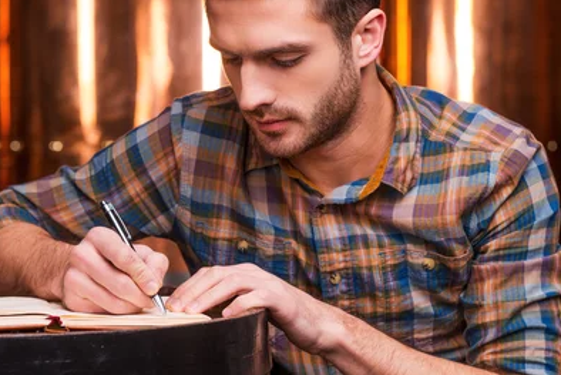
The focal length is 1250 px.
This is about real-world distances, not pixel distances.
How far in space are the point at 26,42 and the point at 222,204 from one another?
9.55ft

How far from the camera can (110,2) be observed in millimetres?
4595

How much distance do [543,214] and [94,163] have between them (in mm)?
775

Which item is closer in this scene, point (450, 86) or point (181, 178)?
point (181, 178)

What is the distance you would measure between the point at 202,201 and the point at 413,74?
12.5ft

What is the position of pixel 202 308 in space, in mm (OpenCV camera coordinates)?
(-94, 147, 1515)

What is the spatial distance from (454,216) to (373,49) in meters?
0.28

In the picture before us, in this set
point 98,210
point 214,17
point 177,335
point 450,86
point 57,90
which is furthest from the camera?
point 450,86

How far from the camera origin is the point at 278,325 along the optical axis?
5.21 ft

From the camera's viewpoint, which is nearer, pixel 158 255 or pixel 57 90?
pixel 158 255

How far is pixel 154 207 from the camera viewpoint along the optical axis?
7.04 feet

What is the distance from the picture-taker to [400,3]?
5746mm

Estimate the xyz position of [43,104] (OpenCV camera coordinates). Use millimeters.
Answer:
(-904, -315, 4724)

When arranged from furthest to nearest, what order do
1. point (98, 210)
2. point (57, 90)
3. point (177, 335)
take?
point (57, 90) → point (98, 210) → point (177, 335)

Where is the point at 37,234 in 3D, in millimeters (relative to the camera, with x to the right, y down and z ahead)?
(-386, 75, 1974)

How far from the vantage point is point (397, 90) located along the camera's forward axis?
198cm

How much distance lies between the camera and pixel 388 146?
1.96 m

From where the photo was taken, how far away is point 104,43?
4.61 metres

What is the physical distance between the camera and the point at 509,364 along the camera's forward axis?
71.5 inches

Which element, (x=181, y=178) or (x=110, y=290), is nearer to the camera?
(x=110, y=290)

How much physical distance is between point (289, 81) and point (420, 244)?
0.34 m

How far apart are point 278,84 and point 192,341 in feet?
1.62

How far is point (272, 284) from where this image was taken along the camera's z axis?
1.55m
